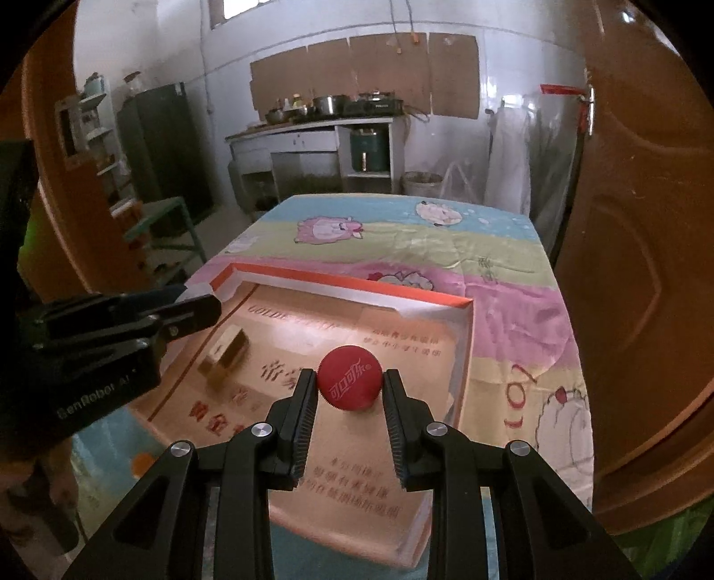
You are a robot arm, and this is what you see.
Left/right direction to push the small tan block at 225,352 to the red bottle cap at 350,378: right.
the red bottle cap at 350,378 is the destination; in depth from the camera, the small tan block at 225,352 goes closer
